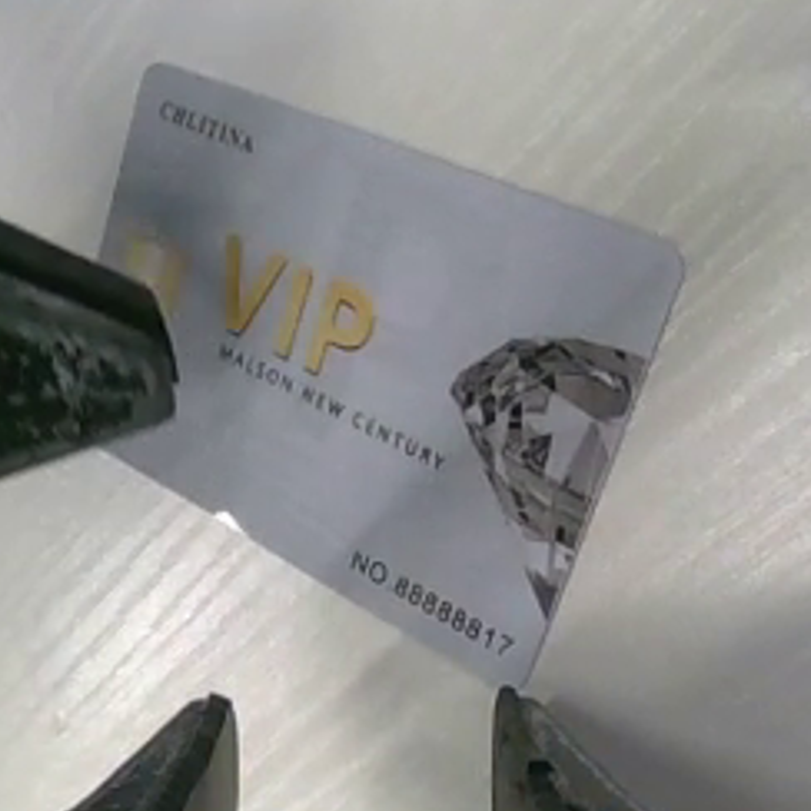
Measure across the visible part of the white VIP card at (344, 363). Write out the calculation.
Real size ≈ 5.3 cm
Opposite edges: (275, 551), (421, 155)
Size in pixels = √((421 − 275)² + (551 − 155)²) = 422 px
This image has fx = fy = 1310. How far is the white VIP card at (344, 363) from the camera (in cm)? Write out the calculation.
Distance = focal length × real size ÷ size in pixels = 1310 × 5.3 ÷ 422 = 16.5 cm
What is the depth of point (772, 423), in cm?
13.1
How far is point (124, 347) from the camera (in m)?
0.153
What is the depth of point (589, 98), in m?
0.140
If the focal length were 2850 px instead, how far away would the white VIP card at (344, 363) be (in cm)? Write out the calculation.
Distance = focal length × real size ÷ size in pixels = 2850 × 5.3 ÷ 422 = 35.8 cm
